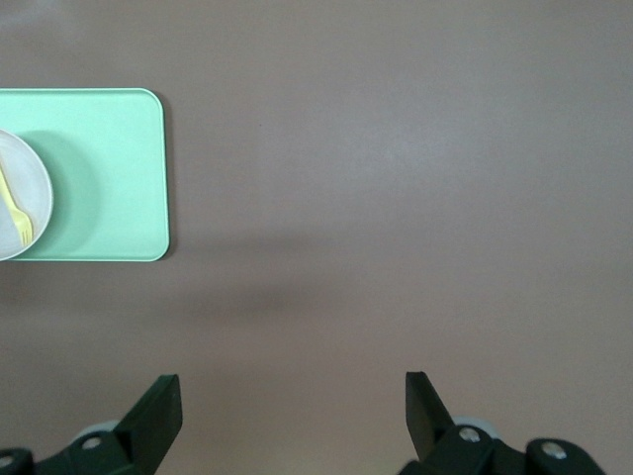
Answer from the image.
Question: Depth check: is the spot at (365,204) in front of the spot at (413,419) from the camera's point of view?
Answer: No.

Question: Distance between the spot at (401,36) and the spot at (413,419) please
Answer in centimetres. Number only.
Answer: 56.6

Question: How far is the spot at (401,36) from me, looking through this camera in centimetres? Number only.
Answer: 56.0

